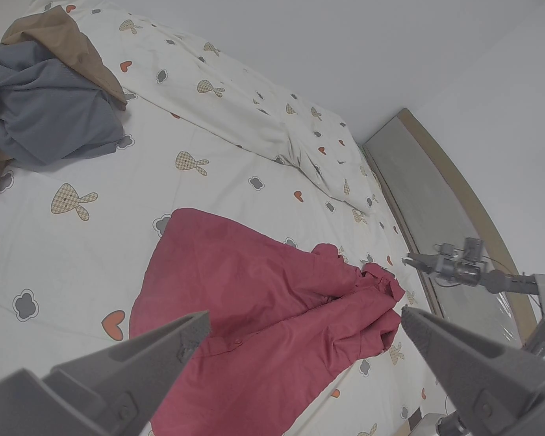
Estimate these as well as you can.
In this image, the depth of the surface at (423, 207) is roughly 88.7 centimetres.
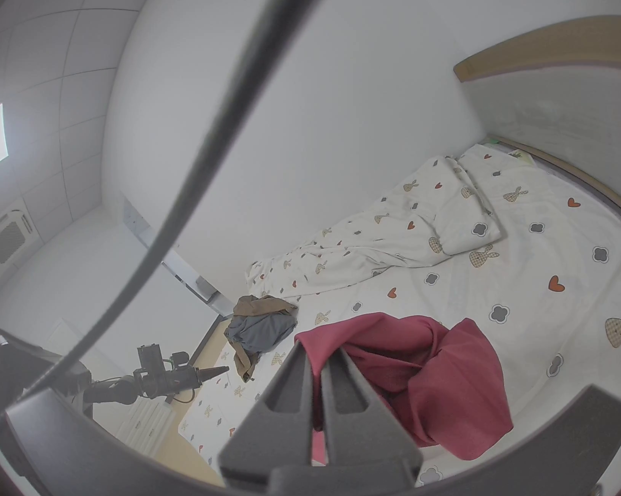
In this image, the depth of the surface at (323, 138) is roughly 101.7 centimetres.
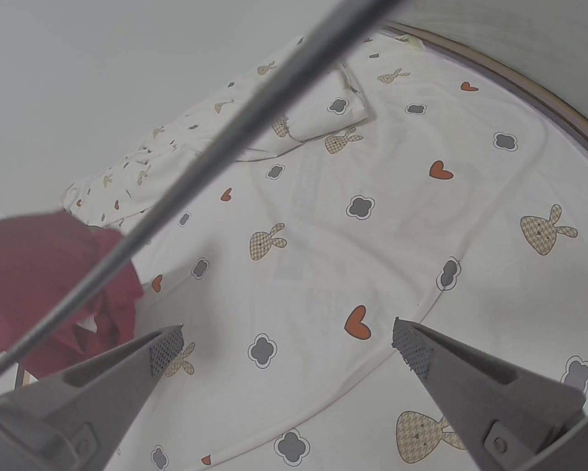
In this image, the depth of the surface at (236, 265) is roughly 43.3 centimetres.
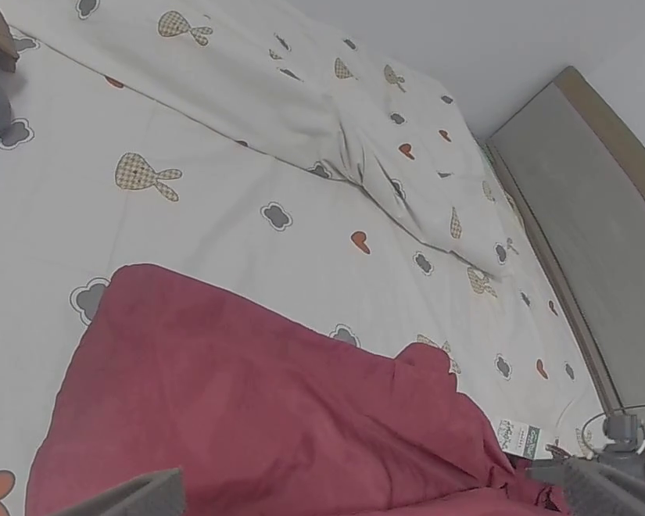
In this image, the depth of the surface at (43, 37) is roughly 48.2 centimetres.
